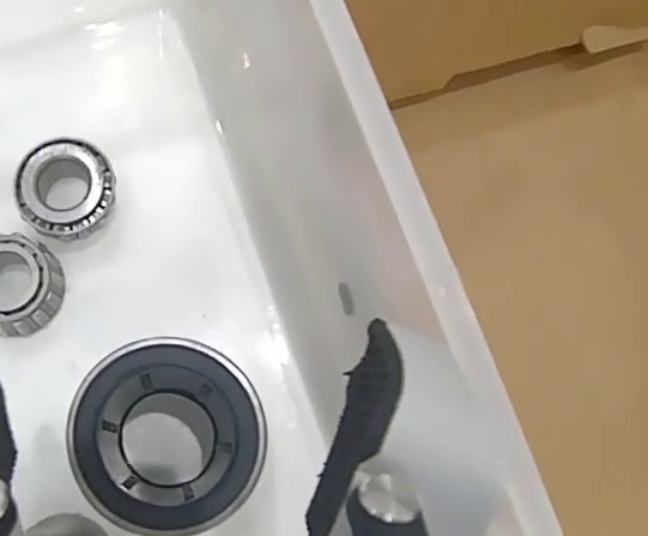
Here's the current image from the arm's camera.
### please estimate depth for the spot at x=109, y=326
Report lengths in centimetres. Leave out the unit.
20.6

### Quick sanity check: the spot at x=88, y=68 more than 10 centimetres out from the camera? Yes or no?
Yes

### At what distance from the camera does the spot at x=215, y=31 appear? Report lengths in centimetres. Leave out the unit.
22.7

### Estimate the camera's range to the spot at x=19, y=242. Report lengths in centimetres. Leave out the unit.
19.5

